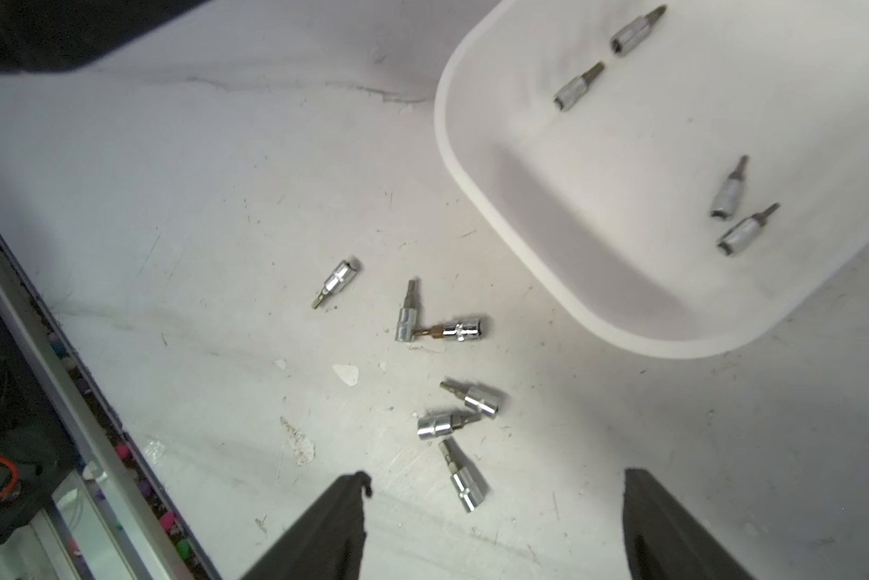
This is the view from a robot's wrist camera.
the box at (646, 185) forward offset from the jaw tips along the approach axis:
140 mm
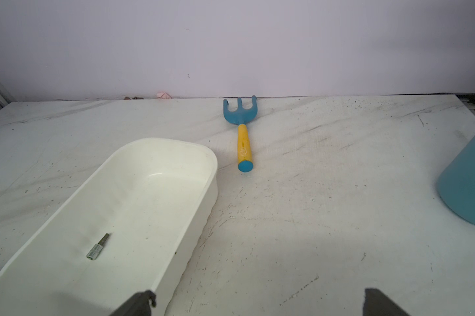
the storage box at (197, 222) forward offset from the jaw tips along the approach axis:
148 mm
